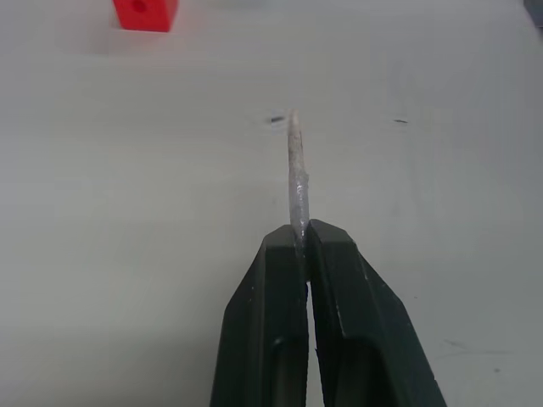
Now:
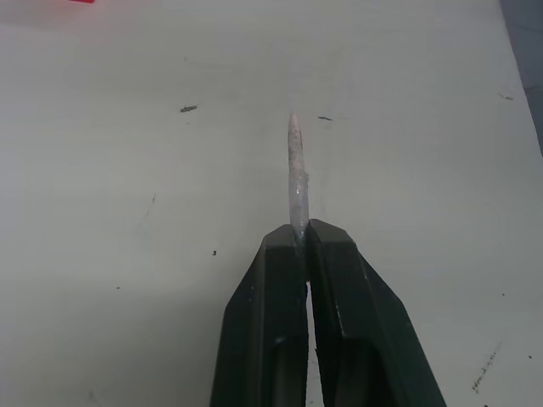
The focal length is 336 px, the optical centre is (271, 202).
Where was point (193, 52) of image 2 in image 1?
[274, 68]
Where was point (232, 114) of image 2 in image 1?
[324, 119]
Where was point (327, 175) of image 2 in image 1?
[422, 167]
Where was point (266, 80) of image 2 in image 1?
[346, 89]
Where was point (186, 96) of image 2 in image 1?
[277, 105]
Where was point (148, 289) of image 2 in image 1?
hidden
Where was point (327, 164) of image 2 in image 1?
[419, 157]
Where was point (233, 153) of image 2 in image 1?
[334, 151]
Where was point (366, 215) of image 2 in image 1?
[466, 200]
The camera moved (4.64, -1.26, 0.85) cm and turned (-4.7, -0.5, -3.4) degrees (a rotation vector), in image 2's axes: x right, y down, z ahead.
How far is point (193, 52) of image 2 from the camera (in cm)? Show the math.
Match in image 1: (274, 68)
Lens distortion: small
Without the rotation = (274, 68) rotated by (4.7, 0.5, 3.4) degrees = (286, 35)
Parallax in x = 286 - 193 = 93 px
Pixels from centre = 286 - 271 = 15 px
Depth = (focal length × move right - pixels from centre × move ahead) / parallax = (336 × 4.64 - 15 × 0.85) / 93 = (1559.04 - 12.75) / 93 = 1546.29 / 93 = 16.6 cm
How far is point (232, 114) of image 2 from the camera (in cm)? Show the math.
Match in image 1: (324, 119)
Lens distortion: small
Without the rotation = (324, 119) rotated by (4.7, 0.5, 3.4) degrees = (334, 92)
Parallax in x = 334 - 232 = 102 px
Pixels from centre = 334 - 271 = 63 px
Depth = (focal length × move right - pixels from centre × move ahead) / parallax = (336 × 4.64 - 63 × 0.85) / 102 = (1559.04 - 53.55) / 102 = 1505.49 / 102 = 14.8 cm
